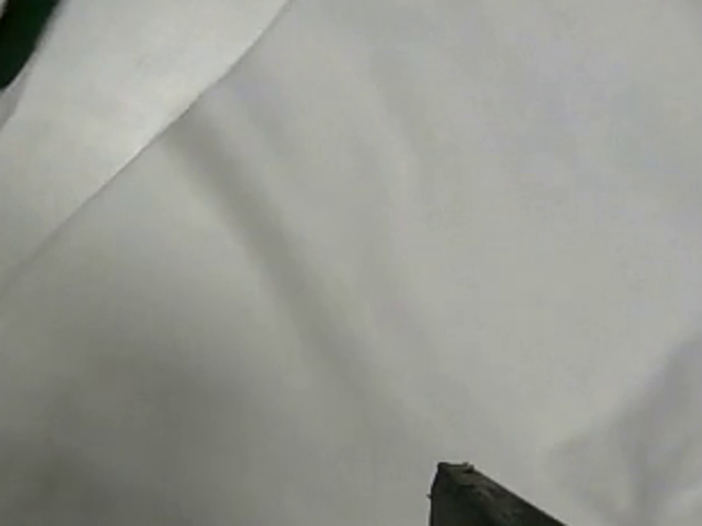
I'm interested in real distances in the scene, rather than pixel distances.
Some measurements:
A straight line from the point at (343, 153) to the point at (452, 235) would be 4.1 centimetres long.
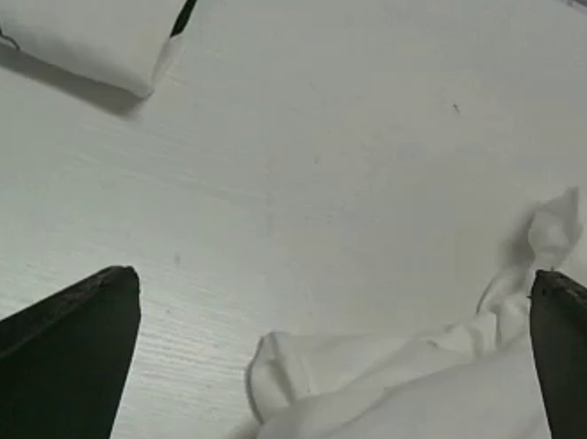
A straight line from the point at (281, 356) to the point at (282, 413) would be 4.3 centimetres long.
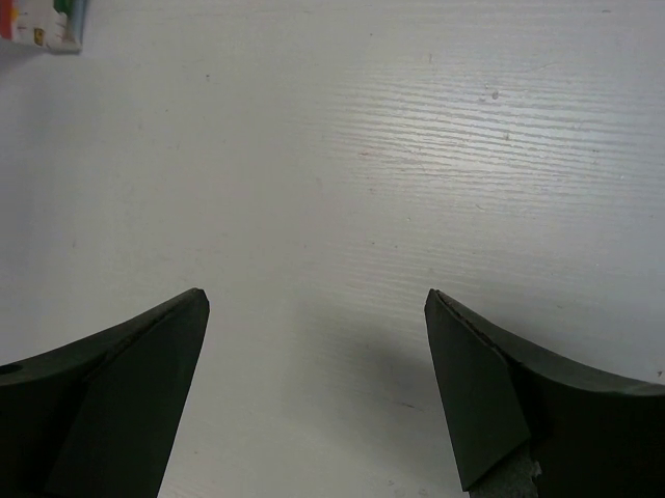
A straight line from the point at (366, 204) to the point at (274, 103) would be 8.9 centimetres long.
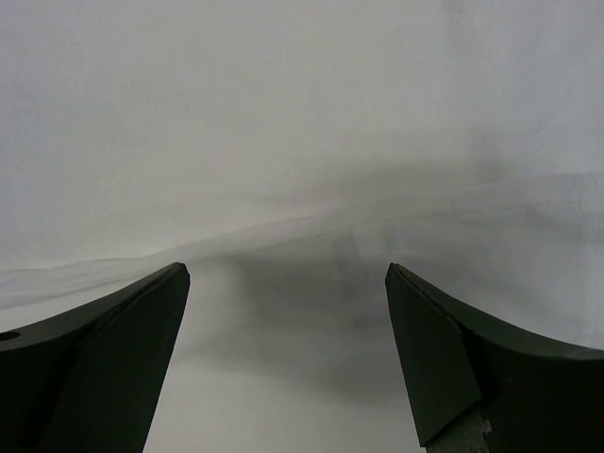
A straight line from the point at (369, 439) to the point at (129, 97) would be 22.0 centimetres long.
